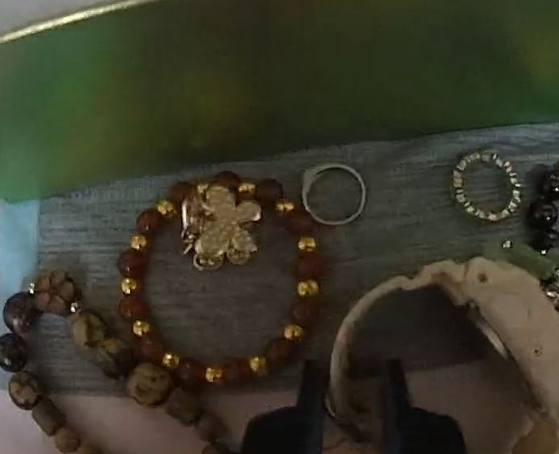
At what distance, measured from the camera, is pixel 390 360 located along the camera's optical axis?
115 millimetres

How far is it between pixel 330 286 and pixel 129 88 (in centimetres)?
7.2

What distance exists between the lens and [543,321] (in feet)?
0.310

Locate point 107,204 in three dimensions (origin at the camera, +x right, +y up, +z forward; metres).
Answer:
(-0.051, 0.007, 0.141)

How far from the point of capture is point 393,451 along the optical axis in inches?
3.30

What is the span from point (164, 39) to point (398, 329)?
92 millimetres

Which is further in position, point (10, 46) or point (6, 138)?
point (6, 138)

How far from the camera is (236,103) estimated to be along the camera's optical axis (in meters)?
0.113

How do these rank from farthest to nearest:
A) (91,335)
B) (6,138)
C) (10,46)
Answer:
(91,335), (6,138), (10,46)

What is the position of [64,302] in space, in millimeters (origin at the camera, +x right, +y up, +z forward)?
(-60, -20, 129)

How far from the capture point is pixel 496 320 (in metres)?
0.097

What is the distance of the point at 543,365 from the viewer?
0.302ft

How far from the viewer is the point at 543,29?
0.094m

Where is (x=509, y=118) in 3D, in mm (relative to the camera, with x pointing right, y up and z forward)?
(69, 34, 139)

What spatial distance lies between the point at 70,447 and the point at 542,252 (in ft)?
0.471

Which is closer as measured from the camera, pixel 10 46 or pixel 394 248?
pixel 10 46

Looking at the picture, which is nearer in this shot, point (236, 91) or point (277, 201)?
point (236, 91)

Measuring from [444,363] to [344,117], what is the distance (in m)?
0.071

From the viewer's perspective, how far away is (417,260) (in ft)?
0.441

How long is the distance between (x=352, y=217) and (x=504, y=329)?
5.6 centimetres

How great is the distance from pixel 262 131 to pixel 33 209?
0.075 meters

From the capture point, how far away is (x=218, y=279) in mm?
134

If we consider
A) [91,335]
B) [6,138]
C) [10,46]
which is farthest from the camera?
[91,335]
